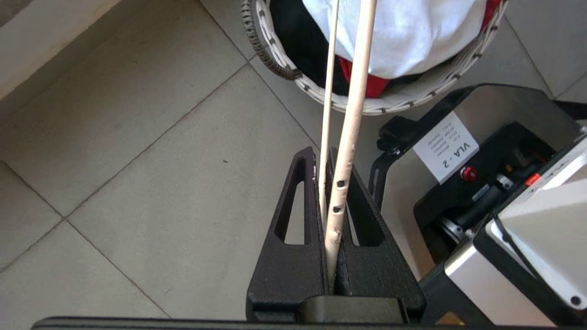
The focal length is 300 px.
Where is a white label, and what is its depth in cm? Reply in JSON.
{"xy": [447, 147], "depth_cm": 57.2}
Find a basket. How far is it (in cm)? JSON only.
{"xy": [406, 95], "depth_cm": 48.4}
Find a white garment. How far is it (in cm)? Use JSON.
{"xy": [424, 29], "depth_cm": 38.2}
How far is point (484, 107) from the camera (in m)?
0.57
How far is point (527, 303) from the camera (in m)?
0.39
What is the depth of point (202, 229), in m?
0.81
